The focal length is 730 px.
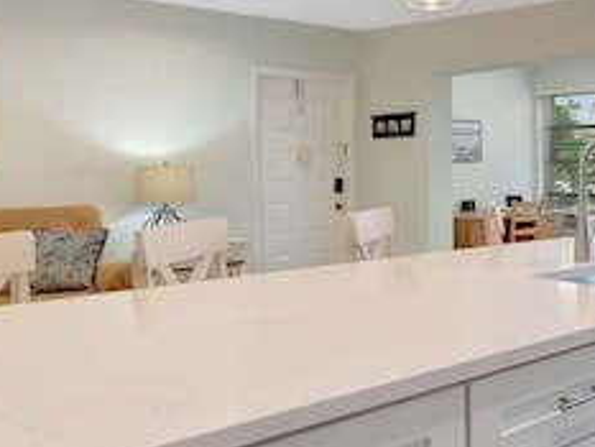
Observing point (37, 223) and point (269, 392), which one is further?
point (37, 223)

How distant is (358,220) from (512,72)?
19.9ft

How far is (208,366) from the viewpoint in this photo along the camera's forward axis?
118 centimetres

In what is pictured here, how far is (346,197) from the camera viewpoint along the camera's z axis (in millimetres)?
6691

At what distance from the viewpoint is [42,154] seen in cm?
527

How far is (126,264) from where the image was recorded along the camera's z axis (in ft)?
16.2

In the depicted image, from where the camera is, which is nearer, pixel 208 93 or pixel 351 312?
pixel 351 312

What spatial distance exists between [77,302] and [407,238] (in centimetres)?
475

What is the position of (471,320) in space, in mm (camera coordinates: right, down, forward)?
(340, 186, 1386)

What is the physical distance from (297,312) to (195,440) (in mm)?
691

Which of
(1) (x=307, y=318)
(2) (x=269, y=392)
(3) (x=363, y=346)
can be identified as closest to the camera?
(2) (x=269, y=392)

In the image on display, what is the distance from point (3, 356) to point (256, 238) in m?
4.88

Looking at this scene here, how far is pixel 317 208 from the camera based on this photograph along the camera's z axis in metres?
6.59

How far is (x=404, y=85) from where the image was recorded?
245 inches

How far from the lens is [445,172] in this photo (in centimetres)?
622

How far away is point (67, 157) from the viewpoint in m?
5.37

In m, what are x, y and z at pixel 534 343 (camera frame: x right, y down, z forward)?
(0.40, 0.20, 1.19)

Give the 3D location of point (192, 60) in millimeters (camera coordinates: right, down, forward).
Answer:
(-758, -1268, 5789)

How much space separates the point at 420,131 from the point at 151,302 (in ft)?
15.4

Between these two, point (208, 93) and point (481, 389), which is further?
point (208, 93)

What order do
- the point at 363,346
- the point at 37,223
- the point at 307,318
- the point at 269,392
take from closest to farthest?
the point at 269,392 < the point at 363,346 < the point at 307,318 < the point at 37,223

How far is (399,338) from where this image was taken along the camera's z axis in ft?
4.19

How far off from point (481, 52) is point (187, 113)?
2345 mm
